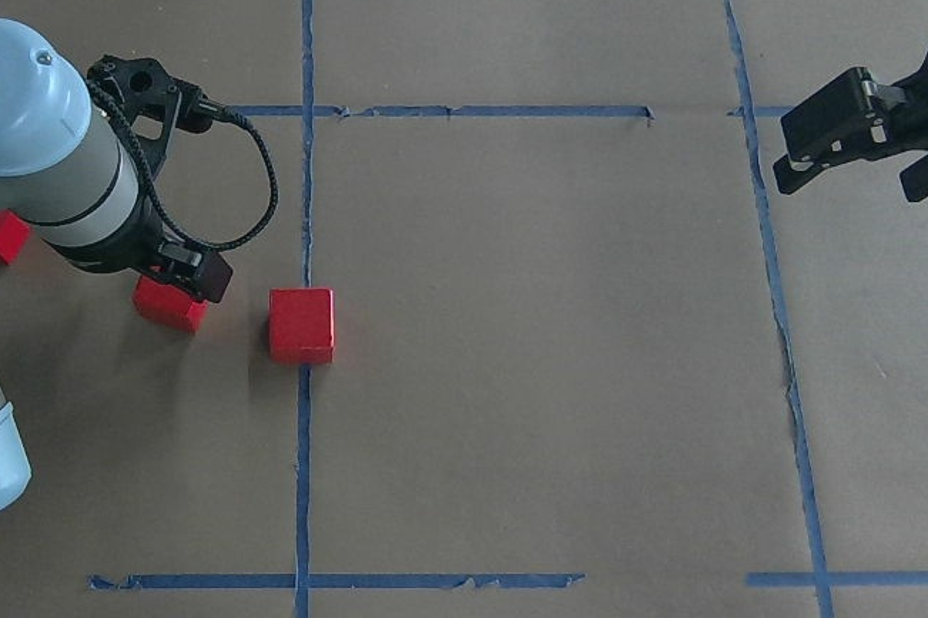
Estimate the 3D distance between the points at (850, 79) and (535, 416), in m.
0.372
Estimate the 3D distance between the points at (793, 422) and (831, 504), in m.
0.068
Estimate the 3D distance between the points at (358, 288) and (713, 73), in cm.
38.6
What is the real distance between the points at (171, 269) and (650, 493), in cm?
41.3
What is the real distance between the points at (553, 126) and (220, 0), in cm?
33.0
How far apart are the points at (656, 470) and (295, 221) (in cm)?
35.6
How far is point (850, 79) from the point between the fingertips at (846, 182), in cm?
11.9
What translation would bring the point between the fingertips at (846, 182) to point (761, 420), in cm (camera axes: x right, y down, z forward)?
2.3, 18.3, 17.4
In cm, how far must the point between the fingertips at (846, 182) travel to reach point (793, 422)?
25.6
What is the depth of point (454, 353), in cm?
82.0
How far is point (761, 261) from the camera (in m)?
0.852
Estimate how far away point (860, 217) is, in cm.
86.1
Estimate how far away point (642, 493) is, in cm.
78.3
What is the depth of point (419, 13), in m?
0.935
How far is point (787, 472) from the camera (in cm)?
78.9
